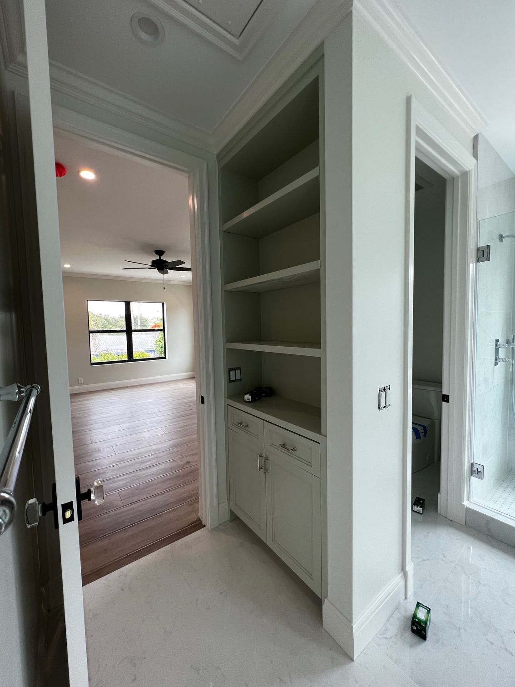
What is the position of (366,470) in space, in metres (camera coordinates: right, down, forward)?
(0.46, 0.54, 1.22)

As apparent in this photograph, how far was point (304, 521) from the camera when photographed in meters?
1.44

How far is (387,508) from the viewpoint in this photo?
1346 mm

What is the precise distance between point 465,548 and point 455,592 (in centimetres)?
40

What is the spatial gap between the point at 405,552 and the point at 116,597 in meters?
1.53

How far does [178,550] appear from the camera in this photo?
1.84 metres

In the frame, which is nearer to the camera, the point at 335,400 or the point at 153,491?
the point at 335,400

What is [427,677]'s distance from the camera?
1127 mm

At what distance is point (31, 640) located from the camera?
954 millimetres

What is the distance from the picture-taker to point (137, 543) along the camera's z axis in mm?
1930

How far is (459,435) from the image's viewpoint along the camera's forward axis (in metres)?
1.96

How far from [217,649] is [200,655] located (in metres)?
0.07

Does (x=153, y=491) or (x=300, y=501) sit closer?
(x=300, y=501)

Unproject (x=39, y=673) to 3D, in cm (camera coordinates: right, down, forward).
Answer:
(-78, 118, 103)

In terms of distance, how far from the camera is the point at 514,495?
212cm

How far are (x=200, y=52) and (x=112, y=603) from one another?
2.70 m

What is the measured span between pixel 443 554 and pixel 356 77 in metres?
2.49

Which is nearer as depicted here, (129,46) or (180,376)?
(129,46)

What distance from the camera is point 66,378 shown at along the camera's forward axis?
0.70 meters

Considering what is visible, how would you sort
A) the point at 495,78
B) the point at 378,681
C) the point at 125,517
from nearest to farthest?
the point at 378,681 → the point at 495,78 → the point at 125,517

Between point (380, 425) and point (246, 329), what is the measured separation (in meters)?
1.16

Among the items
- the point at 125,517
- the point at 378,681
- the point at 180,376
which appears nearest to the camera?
the point at 378,681

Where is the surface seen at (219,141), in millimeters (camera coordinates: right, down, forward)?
(-251, -1319, 1878)
